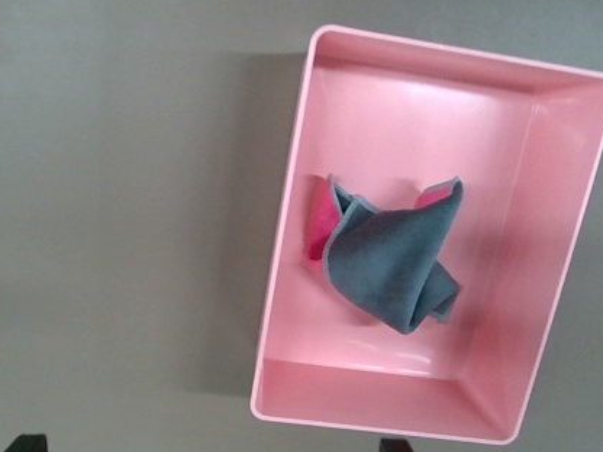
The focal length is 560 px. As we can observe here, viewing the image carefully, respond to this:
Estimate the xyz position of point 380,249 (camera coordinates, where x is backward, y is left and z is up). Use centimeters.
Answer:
(-50.6, -6.9, -2.2)

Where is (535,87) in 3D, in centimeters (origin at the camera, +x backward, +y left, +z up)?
(-52.1, -20.8, 12.3)

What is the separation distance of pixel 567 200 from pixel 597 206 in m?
0.115

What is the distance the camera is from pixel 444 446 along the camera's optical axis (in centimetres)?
61.6

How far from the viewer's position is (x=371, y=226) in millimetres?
517

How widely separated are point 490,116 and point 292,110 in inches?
7.40

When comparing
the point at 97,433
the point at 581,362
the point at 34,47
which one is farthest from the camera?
the point at 581,362

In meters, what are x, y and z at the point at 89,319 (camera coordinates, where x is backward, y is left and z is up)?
(-0.536, 0.210, -0.092)

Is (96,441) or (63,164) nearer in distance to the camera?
(63,164)

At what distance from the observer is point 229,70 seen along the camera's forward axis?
505 mm

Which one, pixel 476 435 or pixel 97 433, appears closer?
pixel 476 435

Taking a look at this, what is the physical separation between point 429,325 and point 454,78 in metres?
0.243

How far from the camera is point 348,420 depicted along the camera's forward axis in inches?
19.30

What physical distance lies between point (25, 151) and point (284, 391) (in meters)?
0.325

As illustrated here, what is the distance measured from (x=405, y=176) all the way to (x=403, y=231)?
7.4 cm

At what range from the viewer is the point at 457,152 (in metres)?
0.549

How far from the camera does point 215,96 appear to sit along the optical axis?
50.8cm

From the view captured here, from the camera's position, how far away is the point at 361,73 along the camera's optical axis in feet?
1.708

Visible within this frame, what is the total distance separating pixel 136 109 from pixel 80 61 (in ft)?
0.208

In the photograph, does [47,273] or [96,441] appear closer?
[47,273]

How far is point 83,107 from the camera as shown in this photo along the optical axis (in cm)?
49.5

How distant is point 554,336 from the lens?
0.603 metres

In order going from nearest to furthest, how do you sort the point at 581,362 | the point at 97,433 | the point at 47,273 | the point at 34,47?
1. the point at 34,47
2. the point at 47,273
3. the point at 97,433
4. the point at 581,362
